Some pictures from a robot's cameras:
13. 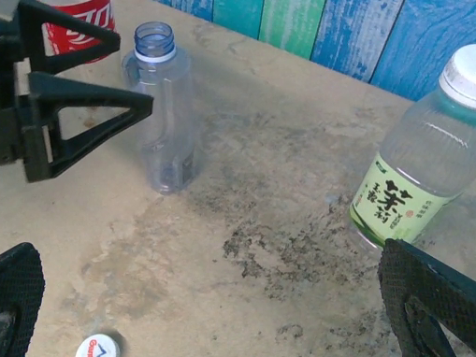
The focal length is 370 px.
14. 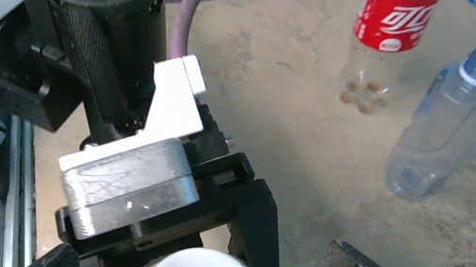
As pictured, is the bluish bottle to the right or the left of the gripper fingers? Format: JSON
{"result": "right"}

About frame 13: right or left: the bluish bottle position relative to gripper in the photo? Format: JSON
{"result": "left"}

